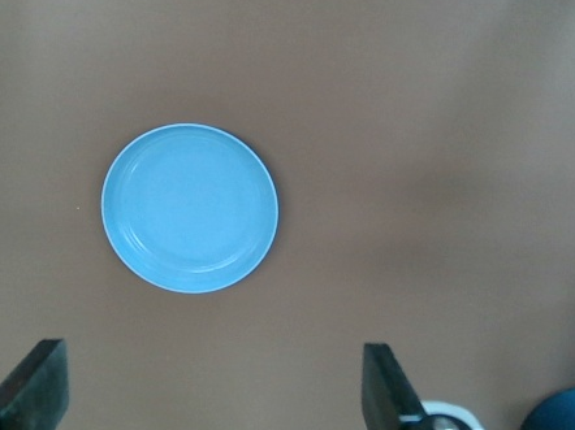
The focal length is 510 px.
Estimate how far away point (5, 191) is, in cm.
58.9
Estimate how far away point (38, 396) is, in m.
0.129
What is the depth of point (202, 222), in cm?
58.4
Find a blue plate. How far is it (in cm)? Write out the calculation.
Position in the image: (190, 205)
Edges: (127, 146), (251, 270)
Apparent size = sqrt((251 - 127)^2 + (270 - 146)^2) = 175 px
Real size ≈ 20.0 cm
Depth = focal length * real size / apparent size = 510 * 20.0 / 175 = 58.3 cm
